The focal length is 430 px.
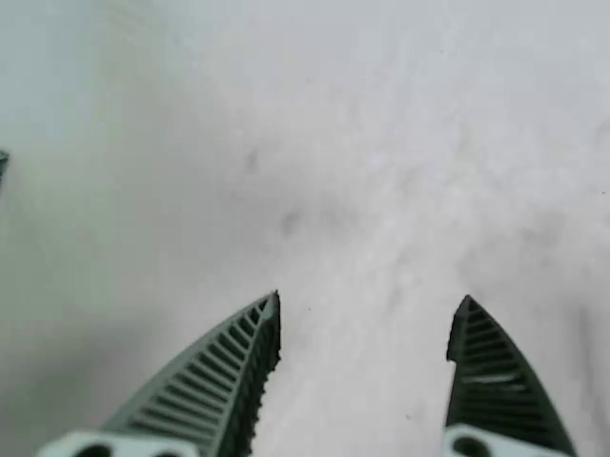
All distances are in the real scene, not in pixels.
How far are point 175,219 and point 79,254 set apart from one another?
3.8 centimetres

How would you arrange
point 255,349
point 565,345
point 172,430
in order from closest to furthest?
point 172,430, point 255,349, point 565,345

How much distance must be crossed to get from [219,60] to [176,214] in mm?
62

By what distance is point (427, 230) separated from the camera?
163 mm

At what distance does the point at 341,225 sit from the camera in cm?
16.3

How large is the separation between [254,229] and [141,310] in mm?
52

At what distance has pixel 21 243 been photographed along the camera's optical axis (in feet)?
0.538

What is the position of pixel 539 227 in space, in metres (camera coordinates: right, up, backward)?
(0.091, -0.001, -0.162)

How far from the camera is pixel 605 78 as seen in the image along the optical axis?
0.541ft

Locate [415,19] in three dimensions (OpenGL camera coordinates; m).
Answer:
(0.046, 0.078, -0.167)

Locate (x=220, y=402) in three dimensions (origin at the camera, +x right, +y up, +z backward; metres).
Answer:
(-0.015, -0.036, -0.087)

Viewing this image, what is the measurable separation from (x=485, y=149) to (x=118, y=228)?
0.465 feet

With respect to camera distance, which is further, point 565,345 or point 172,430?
point 565,345

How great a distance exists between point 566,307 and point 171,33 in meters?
0.182

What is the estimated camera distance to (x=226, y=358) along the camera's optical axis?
99 mm

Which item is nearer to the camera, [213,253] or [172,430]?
[172,430]

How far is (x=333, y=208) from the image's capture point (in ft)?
0.537

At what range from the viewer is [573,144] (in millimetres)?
164

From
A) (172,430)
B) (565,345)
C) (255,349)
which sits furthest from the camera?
(565,345)

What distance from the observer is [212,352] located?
0.329ft

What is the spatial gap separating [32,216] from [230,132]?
3.18 inches

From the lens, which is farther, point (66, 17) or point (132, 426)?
point (66, 17)

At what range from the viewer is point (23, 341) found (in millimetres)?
163
